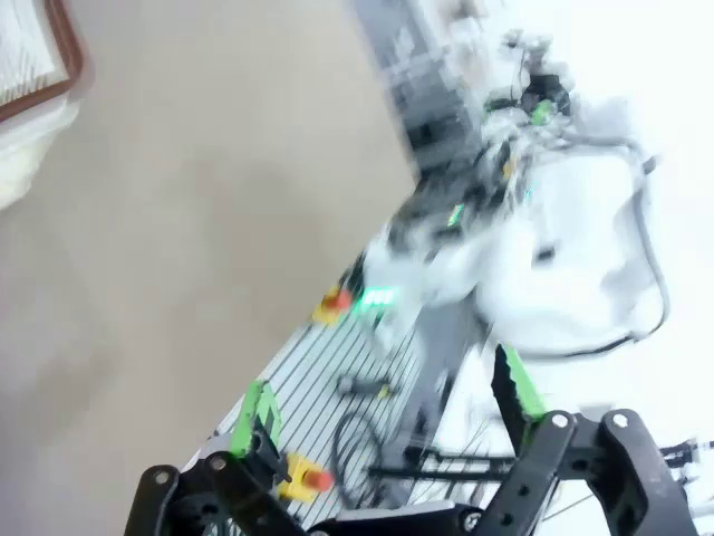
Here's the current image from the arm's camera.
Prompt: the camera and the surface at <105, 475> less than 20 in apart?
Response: Yes.

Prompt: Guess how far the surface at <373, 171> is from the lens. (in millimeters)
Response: It's 829 mm away.

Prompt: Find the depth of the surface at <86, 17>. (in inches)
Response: About 12.8 in from the camera.

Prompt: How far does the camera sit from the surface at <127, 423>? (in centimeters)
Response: 35.2 cm from the camera.

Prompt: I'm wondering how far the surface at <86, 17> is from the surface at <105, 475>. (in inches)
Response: Just about 20.0 in.

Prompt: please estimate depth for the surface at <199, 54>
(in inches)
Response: Roughly 18.6 in.

